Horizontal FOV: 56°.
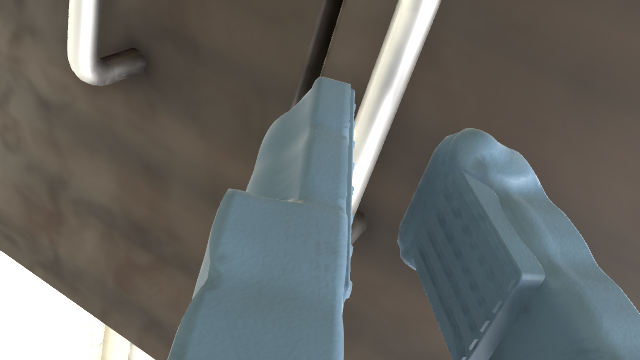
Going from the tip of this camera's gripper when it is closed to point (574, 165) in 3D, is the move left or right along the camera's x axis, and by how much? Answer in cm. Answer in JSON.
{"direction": "right", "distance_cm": 6.9}

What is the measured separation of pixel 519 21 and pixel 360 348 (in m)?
0.141

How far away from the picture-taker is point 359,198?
0.181 metres

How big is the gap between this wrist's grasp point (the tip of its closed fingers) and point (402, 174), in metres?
0.058

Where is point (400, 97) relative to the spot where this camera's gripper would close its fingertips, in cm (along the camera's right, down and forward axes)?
(1.7, -1.3, 1.2)

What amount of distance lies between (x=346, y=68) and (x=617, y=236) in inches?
3.79

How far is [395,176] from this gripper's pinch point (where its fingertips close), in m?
0.058

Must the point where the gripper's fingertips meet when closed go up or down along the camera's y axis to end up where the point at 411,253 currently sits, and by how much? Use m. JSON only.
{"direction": "down", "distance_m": 0.026}

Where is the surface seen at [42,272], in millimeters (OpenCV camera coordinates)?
(-152, 51, 334)

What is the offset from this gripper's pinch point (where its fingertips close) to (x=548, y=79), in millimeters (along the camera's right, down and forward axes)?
(59, -19, 18)

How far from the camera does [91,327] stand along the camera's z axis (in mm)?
1430

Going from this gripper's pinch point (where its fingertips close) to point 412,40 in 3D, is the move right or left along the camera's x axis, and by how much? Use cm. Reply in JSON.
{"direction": "right", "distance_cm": 1.8}

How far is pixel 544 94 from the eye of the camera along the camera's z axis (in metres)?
0.171

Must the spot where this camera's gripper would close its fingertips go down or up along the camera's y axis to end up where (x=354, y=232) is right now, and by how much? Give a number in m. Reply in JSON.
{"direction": "down", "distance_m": 0.027}

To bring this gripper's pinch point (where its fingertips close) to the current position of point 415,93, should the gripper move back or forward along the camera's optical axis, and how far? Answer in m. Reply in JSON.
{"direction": "forward", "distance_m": 0.039}

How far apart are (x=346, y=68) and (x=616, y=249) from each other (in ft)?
0.323

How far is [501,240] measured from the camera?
4.35 inches

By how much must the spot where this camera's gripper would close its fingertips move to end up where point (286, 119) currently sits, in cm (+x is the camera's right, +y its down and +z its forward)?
(-1.2, -0.4, -1.5)

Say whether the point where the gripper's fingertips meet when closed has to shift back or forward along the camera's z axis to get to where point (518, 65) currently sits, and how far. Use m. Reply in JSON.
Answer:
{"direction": "forward", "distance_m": 0.021}

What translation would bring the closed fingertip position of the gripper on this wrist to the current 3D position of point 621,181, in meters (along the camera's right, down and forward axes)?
(0.080, 0.010, 0.020)
